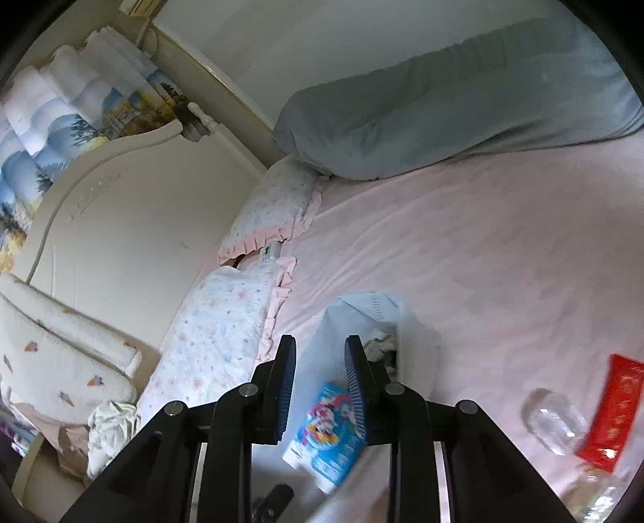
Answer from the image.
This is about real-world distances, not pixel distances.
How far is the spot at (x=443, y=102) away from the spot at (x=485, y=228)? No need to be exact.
31 centimetres
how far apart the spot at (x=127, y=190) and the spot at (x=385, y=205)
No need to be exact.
95 centimetres
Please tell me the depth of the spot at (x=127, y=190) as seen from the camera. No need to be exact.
72 centimetres
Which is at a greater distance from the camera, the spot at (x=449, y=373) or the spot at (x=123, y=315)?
the spot at (x=123, y=315)
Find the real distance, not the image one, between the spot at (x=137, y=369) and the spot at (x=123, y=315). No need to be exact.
18 centimetres
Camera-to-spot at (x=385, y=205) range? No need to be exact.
52 centimetres
